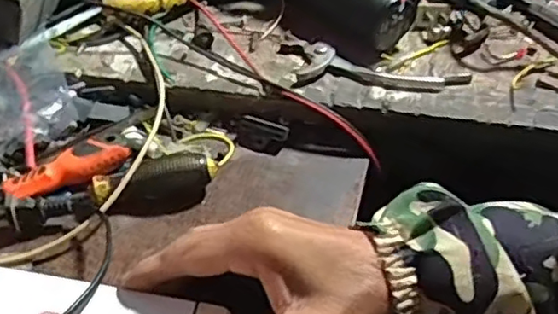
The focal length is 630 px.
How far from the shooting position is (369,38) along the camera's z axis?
0.52 metres

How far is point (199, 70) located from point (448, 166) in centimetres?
21.2

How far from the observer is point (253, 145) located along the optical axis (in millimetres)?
488

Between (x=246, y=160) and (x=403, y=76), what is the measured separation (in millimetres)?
139

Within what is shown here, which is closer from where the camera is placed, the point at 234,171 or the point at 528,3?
the point at 234,171

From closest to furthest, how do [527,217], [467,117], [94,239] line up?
[527,217]
[94,239]
[467,117]

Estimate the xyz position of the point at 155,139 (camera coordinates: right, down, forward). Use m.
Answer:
(-0.096, -0.014, 0.484)

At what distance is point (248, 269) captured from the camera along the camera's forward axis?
0.33 m

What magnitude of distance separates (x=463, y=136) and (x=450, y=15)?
0.447 feet

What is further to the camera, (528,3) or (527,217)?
(528,3)

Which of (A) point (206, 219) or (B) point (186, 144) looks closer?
(A) point (206, 219)

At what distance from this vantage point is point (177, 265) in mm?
333

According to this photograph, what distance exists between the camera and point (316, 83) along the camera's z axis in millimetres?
497

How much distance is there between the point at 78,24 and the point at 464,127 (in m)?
0.33

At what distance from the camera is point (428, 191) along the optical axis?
1.196 feet

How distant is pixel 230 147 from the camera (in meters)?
0.49

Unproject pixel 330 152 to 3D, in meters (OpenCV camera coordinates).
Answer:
(0.040, -0.004, 0.492)

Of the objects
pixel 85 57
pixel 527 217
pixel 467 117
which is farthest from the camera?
pixel 85 57

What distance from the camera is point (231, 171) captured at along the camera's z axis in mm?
471

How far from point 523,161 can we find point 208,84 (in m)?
0.25

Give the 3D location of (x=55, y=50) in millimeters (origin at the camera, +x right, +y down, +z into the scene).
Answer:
(-190, -91, 527)

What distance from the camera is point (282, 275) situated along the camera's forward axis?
0.32m

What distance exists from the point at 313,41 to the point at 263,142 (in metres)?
0.10
